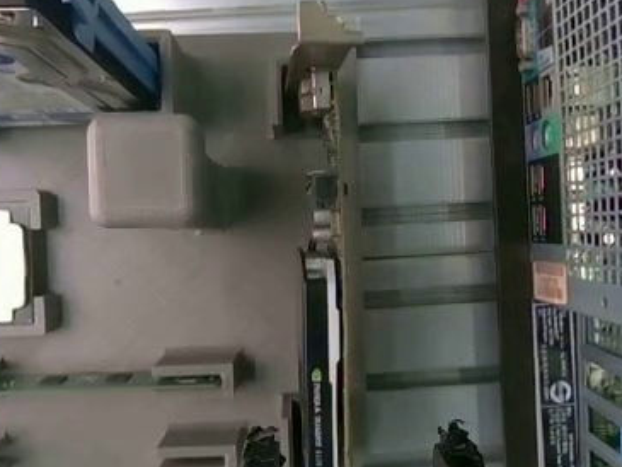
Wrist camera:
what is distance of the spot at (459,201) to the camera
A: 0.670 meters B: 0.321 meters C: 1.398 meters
B: 0.321 meters

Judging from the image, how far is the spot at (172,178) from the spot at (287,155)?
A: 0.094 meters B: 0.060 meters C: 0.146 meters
C: 0.146 meters

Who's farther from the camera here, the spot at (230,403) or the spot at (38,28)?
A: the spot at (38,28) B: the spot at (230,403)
B: the spot at (230,403)

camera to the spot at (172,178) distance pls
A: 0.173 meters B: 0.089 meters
A: 0.173 meters

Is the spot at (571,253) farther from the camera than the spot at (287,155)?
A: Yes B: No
B: No

